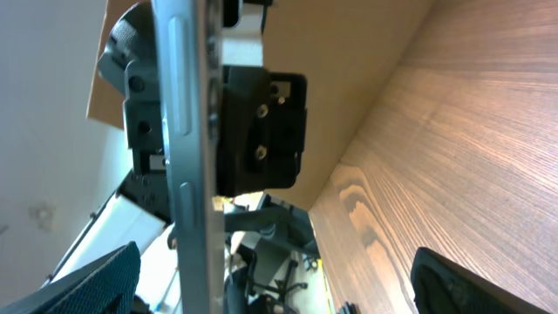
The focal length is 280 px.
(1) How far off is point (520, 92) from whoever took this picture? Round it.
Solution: around 16 inches
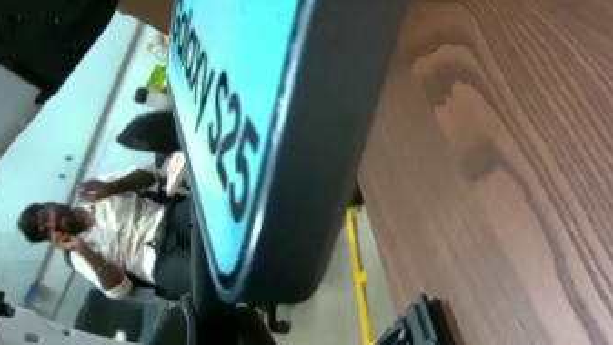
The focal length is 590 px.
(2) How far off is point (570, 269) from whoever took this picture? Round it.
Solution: around 18 inches
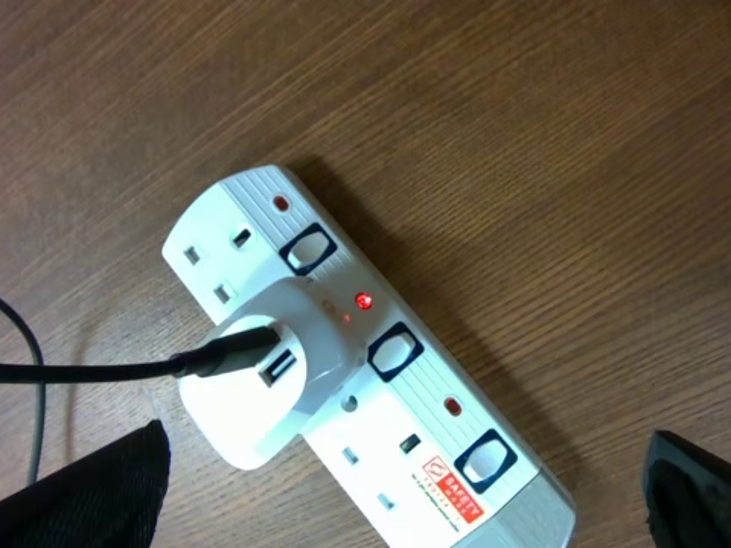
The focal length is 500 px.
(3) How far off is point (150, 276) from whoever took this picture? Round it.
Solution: around 10 inches
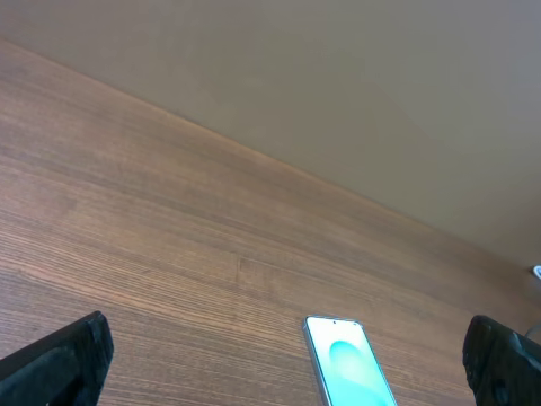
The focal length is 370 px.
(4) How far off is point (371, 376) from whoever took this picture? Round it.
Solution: around 13 inches
